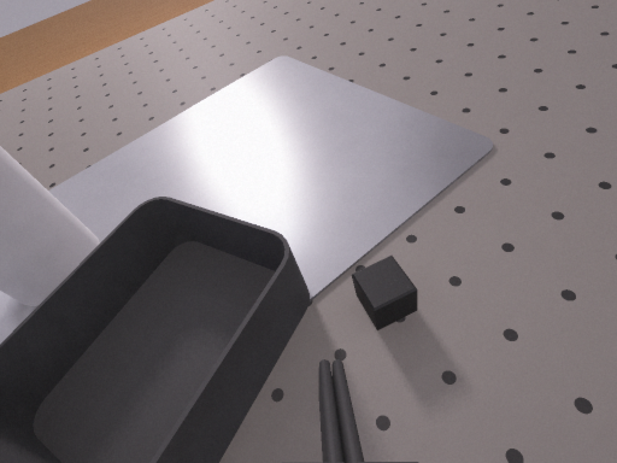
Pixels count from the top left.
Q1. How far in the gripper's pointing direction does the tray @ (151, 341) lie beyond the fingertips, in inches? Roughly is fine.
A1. 3 in ahead.

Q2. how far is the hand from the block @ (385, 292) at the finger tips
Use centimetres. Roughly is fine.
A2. Something like 6 cm.

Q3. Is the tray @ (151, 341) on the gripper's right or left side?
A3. Left, as far as I can tell.

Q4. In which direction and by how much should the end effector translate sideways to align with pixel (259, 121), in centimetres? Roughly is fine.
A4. Close to 6 cm to the left.

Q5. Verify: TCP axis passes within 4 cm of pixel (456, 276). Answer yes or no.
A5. no

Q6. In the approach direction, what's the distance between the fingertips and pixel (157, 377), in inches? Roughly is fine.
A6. 2 in forward.

